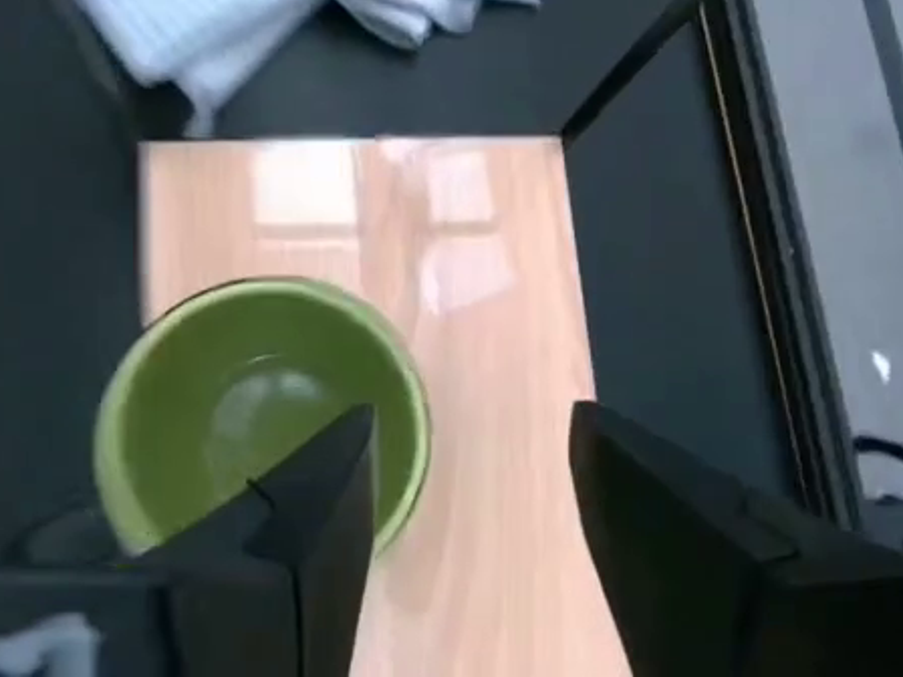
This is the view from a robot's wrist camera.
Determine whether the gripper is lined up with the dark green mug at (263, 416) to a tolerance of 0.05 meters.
No
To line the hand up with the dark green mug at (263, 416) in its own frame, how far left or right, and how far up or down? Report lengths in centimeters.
left 5.5 / down 4.3
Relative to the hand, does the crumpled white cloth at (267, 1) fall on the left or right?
left
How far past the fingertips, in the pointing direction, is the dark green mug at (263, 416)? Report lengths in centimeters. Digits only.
8.2
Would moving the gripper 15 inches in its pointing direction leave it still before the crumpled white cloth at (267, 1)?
No
